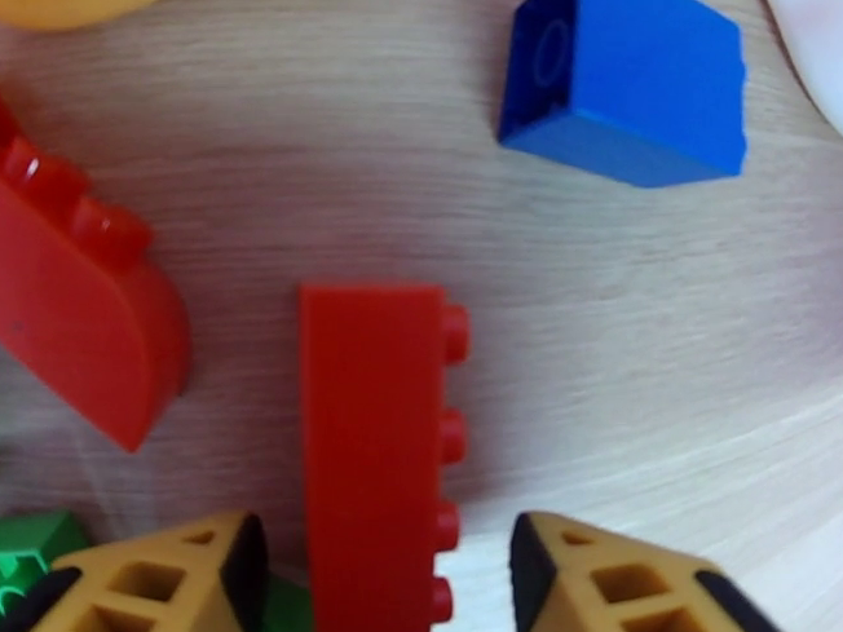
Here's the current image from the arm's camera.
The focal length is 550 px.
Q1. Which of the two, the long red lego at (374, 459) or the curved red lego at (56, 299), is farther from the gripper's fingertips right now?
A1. curved red lego

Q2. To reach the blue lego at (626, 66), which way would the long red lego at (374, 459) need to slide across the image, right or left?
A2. right

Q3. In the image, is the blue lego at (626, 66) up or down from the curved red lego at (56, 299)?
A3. up

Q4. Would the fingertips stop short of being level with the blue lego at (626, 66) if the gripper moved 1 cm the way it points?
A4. yep

